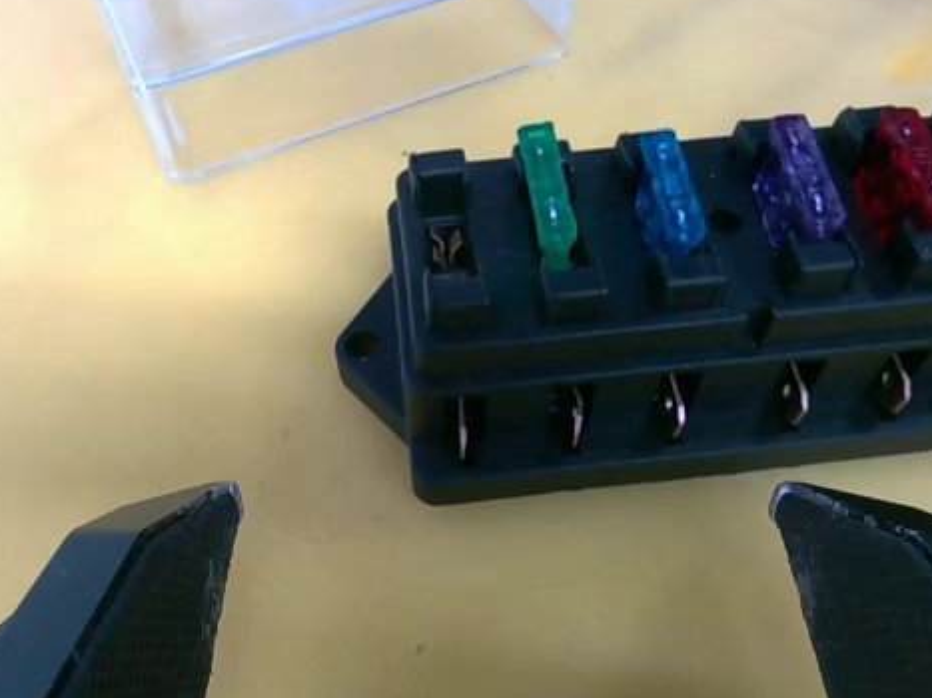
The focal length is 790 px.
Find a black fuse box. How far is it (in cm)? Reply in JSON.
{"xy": [635, 363], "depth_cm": 10.8}
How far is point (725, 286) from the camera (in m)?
0.103
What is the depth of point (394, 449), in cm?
12.9
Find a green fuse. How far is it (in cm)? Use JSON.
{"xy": [537, 140], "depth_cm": 11.4}
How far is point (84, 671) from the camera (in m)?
0.061
